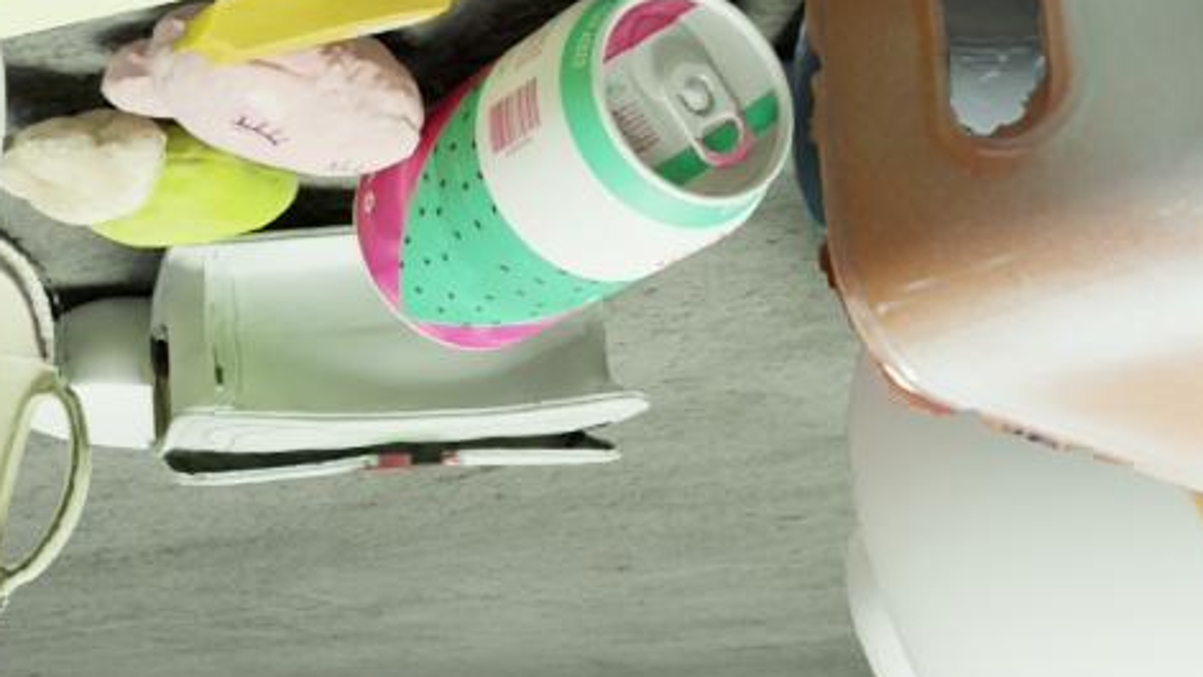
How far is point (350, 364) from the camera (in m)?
0.941
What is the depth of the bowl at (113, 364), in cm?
110.1
